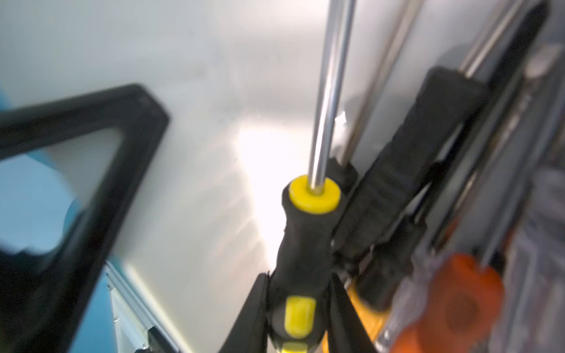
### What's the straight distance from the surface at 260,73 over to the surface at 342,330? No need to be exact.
9 cm

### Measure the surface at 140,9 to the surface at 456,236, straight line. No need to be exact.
13 cm

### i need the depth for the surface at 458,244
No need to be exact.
8 cm

